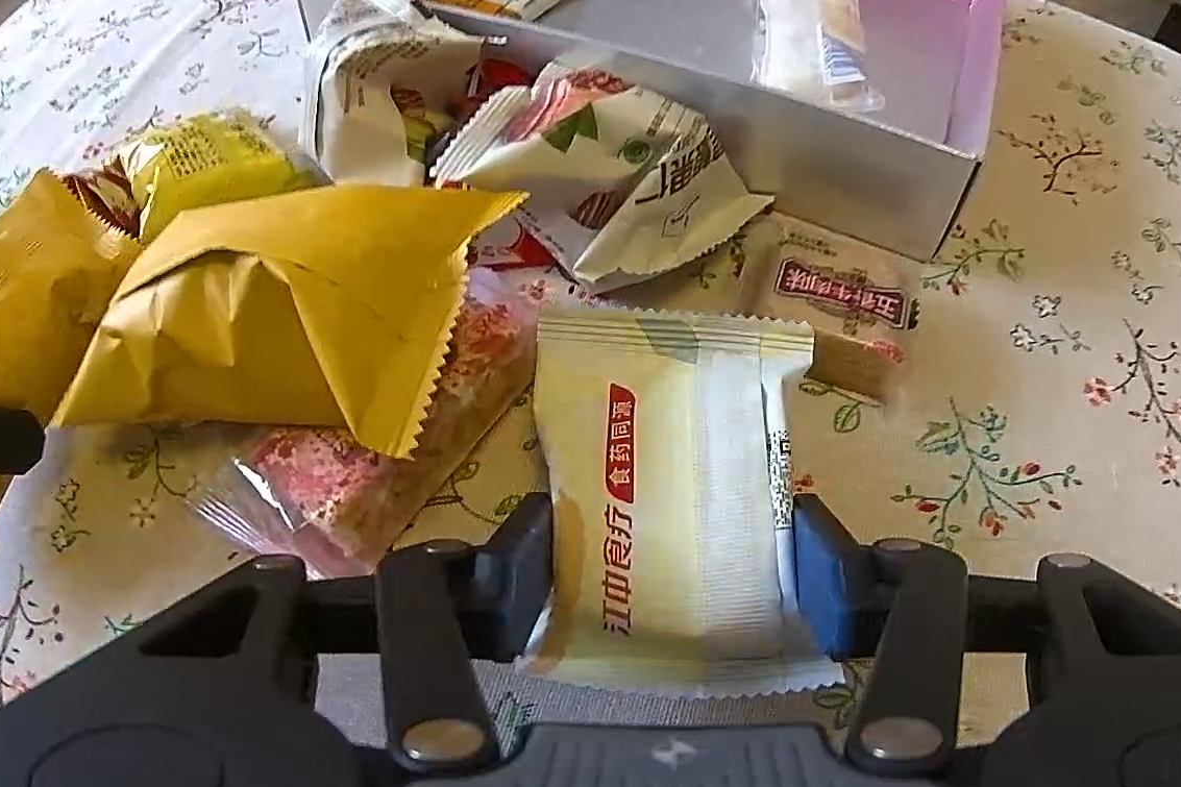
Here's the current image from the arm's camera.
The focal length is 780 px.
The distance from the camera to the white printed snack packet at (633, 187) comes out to 197 millimeters.
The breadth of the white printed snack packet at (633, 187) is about 73 millimeters.
